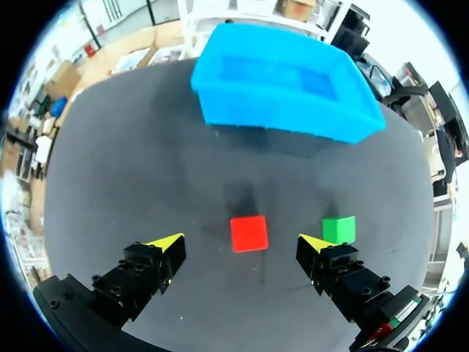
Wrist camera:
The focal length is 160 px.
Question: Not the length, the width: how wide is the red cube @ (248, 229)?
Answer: 3.0 centimetres

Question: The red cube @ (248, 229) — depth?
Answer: 12.7 centimetres from the camera.

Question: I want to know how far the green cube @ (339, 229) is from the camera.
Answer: About 13.3 centimetres.

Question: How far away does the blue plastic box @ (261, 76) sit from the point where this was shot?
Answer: Looks like 20.1 centimetres.

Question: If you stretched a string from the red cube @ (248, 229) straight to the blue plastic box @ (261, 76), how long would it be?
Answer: Estimated: 21.7 centimetres.

